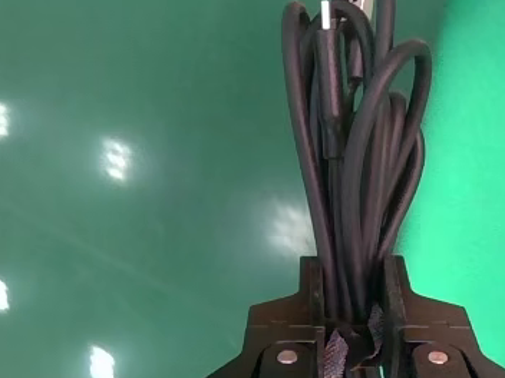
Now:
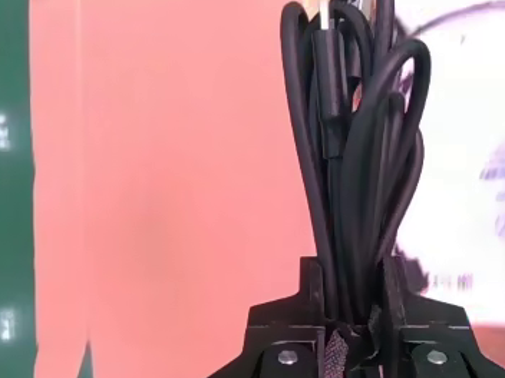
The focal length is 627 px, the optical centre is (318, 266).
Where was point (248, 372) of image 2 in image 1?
on the gripper
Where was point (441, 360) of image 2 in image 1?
on the gripper
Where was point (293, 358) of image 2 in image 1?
on the gripper
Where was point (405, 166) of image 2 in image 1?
on the gripper
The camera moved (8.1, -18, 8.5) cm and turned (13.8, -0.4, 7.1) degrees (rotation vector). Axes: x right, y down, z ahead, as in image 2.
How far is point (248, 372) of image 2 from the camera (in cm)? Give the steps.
In image 1: it moves with the camera, so can't triangulate
Depth ~ 12.1 cm
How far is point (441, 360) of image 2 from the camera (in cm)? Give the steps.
In image 1: it moves with the camera, so can't triangulate
Depth ~ 12.1 cm
